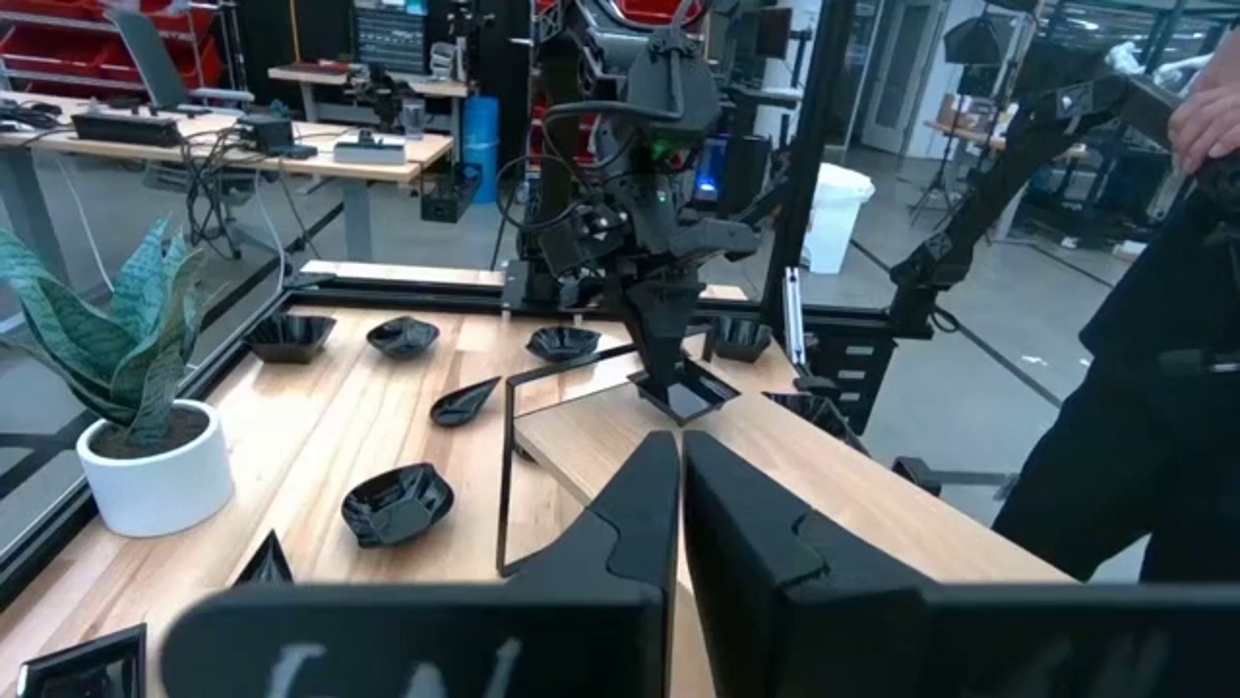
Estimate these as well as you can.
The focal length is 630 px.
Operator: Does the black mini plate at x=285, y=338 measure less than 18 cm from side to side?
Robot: yes
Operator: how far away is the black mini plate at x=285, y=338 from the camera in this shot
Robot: 77.6 cm
